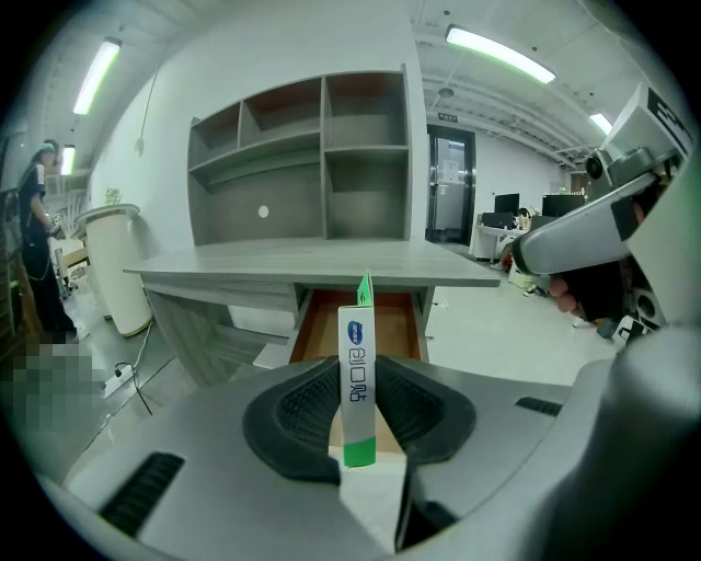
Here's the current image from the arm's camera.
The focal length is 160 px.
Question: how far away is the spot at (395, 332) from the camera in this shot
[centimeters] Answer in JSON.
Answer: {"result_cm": 27.5}

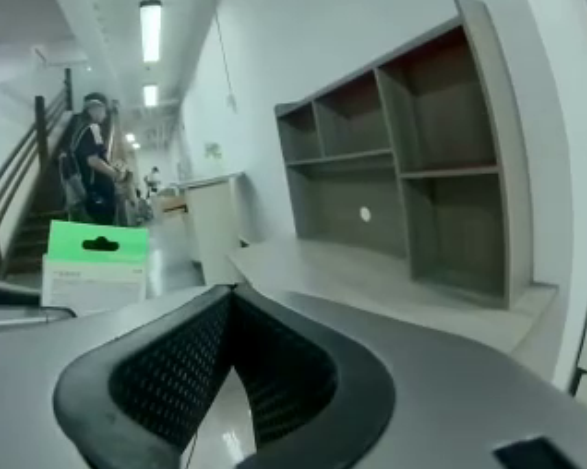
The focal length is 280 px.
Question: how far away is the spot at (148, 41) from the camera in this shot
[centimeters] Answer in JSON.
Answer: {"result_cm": 187.6}

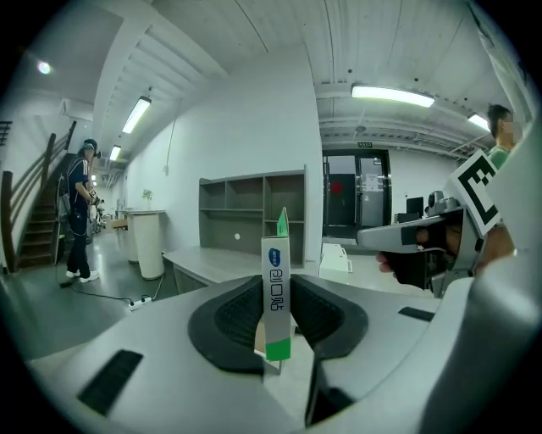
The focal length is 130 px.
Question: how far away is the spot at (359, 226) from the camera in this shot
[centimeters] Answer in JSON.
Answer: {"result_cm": 317.5}

